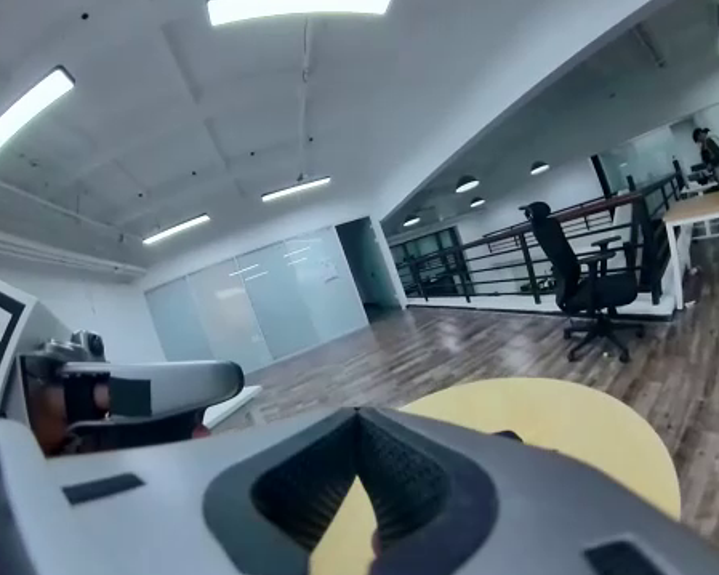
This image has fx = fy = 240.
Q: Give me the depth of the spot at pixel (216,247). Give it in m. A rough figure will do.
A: 4.47
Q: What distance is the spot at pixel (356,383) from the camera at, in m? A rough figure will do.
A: 2.52
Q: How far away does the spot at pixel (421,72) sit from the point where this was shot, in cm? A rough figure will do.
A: 241
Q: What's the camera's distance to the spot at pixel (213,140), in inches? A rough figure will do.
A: 115
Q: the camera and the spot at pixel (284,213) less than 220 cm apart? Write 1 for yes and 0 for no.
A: 0
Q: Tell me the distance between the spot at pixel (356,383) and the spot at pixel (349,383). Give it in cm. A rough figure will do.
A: 9
